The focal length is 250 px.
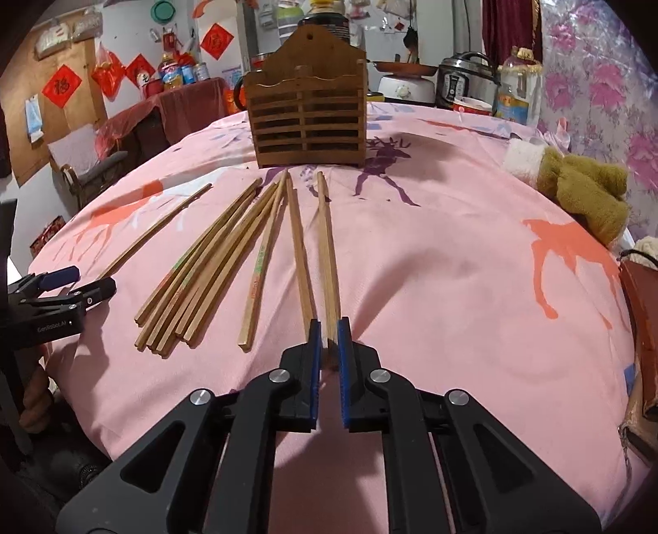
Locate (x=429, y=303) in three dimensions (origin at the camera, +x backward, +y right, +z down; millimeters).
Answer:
(-139, 59, 24)

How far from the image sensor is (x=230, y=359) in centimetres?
12.2

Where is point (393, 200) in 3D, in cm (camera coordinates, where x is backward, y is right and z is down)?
(-22.7, 6.0, -5.8)

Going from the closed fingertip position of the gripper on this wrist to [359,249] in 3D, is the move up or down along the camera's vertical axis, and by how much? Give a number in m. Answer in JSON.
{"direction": "up", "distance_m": 0.046}

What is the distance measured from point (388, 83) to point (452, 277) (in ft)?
2.921

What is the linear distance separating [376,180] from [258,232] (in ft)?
0.443

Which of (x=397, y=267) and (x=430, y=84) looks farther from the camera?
(x=430, y=84)

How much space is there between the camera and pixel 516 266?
0.152 m

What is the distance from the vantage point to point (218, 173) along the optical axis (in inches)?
12.50

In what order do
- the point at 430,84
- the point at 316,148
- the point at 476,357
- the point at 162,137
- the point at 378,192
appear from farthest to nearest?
the point at 162,137 > the point at 430,84 > the point at 316,148 > the point at 378,192 > the point at 476,357

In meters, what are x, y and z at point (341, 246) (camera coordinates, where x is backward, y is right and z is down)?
(-0.182, 0.009, -0.012)

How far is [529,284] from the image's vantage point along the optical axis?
0.140 metres

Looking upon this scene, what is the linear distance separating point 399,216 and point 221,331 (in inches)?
6.35

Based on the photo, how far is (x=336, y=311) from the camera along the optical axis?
0.448 ft

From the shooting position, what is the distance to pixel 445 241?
17.5 centimetres

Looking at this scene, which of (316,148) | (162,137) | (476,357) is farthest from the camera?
(162,137)

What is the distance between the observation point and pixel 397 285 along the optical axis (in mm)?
149

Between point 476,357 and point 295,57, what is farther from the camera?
point 295,57

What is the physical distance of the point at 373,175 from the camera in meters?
0.265

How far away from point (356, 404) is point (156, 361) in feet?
0.416

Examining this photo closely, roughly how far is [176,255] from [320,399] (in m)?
0.173

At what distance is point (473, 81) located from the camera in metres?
0.607

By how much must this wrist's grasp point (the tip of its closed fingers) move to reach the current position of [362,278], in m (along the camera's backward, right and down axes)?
(-0.024, 0.019, -0.027)

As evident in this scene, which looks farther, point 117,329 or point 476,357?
point 117,329

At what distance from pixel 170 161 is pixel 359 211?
0.447 meters

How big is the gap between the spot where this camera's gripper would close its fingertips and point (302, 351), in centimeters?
3.5

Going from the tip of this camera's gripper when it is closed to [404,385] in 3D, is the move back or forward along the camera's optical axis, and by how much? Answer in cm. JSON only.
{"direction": "back", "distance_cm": 6.1}
